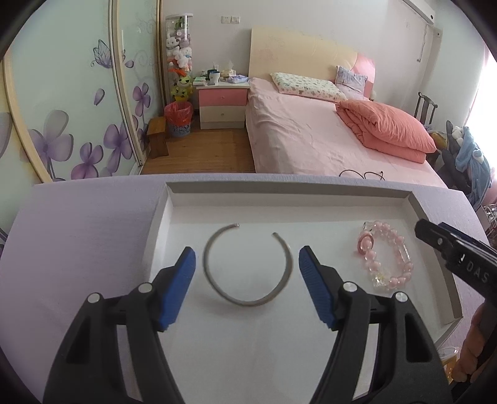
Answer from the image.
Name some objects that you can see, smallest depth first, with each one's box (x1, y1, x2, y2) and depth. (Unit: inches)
- white shallow box: [145, 183, 462, 404]; 4.3 in
- pink bead bracelet: [357, 221, 413, 290]; 6.7 in
- folded pink quilt: [336, 100, 436, 163]; 32.5 in
- pink bed: [246, 78, 446, 187]; 36.4 in
- plush toy: [166, 46, 180, 57]; 47.0 in
- plush toy: [175, 48, 192, 71]; 49.2 in
- wooden stool: [147, 117, 169, 159]; 50.4 in
- floral pillow: [271, 73, 347, 103]; 52.6 in
- white mug: [210, 71, 221, 85]; 55.4 in
- plush toy: [177, 76, 193, 95]; 56.6 in
- red trash bin: [164, 101, 193, 137]; 56.7 in
- floral pillow: [335, 66, 368, 95]; 58.7 in
- plush toy: [171, 85, 189, 102]; 59.8 in
- pink nightstand: [196, 83, 250, 129]; 60.9 in

